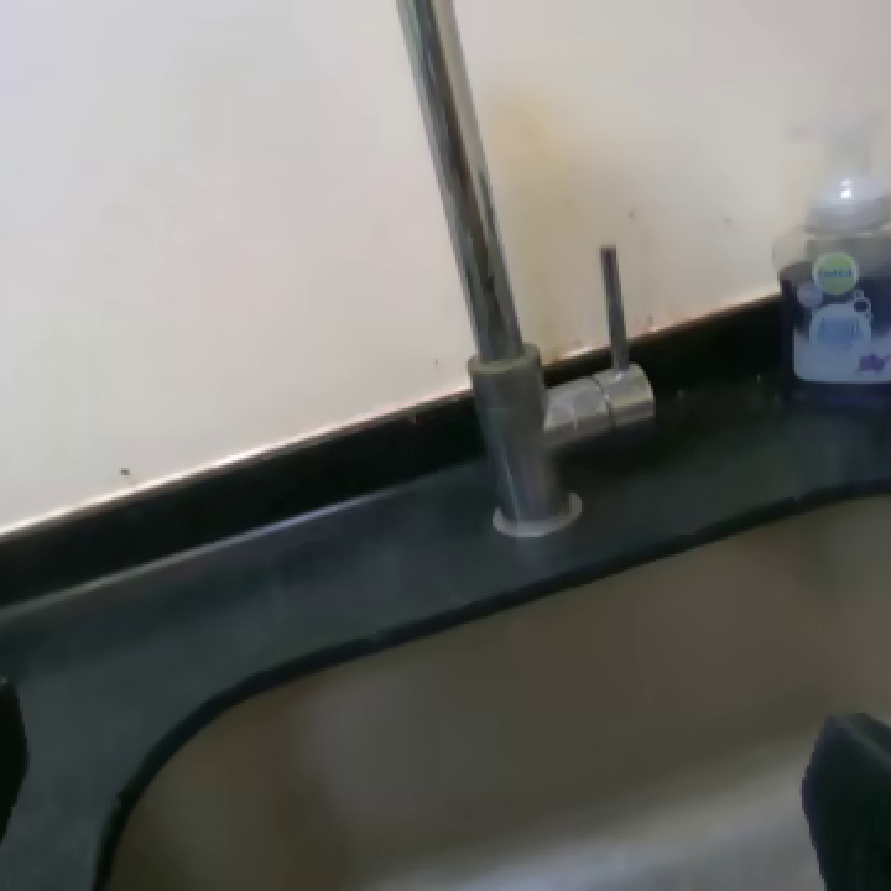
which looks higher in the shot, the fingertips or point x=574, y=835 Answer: the fingertips
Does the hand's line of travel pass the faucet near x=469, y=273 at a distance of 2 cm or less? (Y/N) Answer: N
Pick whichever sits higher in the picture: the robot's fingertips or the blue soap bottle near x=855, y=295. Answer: the blue soap bottle near x=855, y=295
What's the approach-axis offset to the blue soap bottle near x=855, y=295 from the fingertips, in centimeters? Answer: 36 cm
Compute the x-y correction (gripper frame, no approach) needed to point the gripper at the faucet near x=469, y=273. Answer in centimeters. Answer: right by 2 cm, down by 3 cm
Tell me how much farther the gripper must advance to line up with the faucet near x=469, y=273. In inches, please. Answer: 12 in
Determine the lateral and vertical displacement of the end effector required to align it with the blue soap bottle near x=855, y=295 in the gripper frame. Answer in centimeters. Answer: right by 24 cm, down by 6 cm
